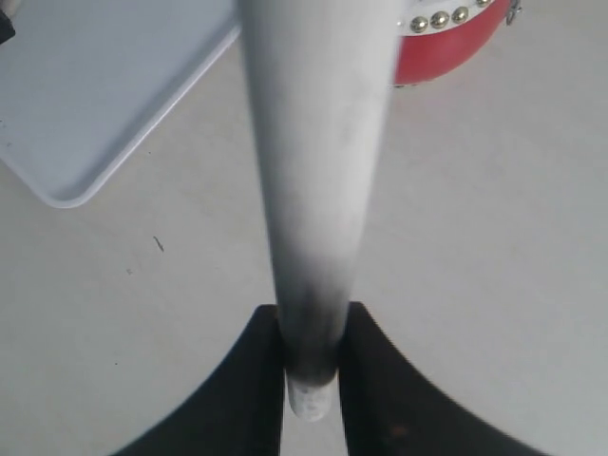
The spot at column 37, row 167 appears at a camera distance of 386 millimetres.
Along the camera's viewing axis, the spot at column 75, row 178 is 381 millimetres out.
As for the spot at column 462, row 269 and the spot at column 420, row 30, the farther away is the spot at column 462, row 269.
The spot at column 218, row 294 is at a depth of 359 millimetres.
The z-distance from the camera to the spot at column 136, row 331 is 365 millimetres.
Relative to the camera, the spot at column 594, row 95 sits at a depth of 338 millimetres.
